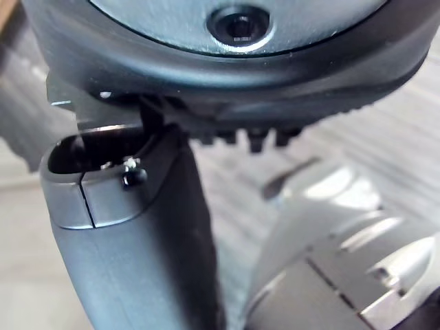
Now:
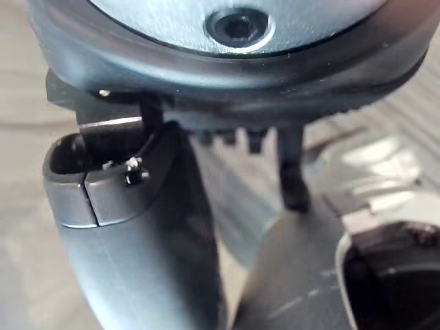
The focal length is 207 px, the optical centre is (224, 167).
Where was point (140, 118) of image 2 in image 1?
moved
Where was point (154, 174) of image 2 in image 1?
on the gripper
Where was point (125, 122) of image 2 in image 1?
moved
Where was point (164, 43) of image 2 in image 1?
moved
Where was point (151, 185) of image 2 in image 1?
on the gripper
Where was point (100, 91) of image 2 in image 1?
moved
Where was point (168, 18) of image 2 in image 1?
moved
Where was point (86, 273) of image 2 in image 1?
moved
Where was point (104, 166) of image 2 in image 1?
on the gripper
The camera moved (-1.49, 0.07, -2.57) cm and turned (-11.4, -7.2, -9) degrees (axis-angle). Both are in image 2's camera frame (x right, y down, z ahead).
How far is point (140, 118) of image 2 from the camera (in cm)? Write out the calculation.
Match in image 1: it moved, so can't triangulate
Depth by eye: about 5.5 cm
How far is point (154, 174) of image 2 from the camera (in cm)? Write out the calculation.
Match in image 1: it moves with the camera, so can't triangulate
Depth by eye: about 5.5 cm
